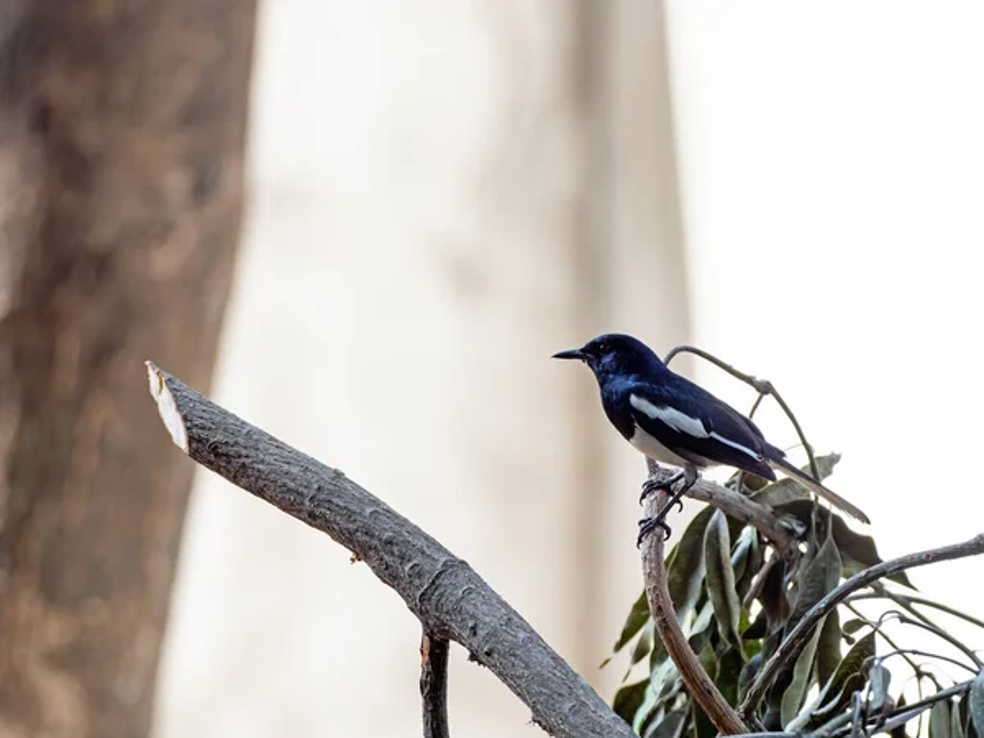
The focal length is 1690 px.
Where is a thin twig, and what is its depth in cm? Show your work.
Location: (760, 389)
Edge pixels: (678, 346), (819, 468)
Span in the image = √((819 - 678)² + (468 - 346)²) = 186 px
Physical span ≈ 10.1 cm
Distance = focal length · physical span / span in the image = 1690 · 10.1 / 186 = 91.8 cm
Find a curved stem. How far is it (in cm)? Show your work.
Location: (674, 630)
Edge pixels: (648, 460), (724, 732)
Span in the image = √((724 - 648)² + (732 - 460)²) = 282 px
Physical span ≈ 13.8 cm
Distance = focal length · physical span / span in the image = 1690 · 13.8 / 282 = 82.7 cm
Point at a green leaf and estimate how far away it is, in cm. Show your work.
Location: (722, 579)
Edge pixels: (715, 510), (732, 645)
Span in the image = √((732 - 715)² + (645 - 510)²) = 136 px
Physical span ≈ 7.4 cm
Distance = focal length · physical span / span in the image = 1690 · 7.4 / 136 = 92.0 cm
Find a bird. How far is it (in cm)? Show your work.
Location: (681, 422)
Edge pixels: (569, 350), (868, 520)
Span in the image = √((868 - 569)² + (520 - 350)²) = 344 px
Physical span ≈ 18.0 cm
Distance = focal length · physical span / span in the image = 1690 · 18.0 / 344 = 88.4 cm
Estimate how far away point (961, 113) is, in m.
1.22
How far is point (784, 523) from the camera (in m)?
0.96
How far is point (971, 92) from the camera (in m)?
1.21
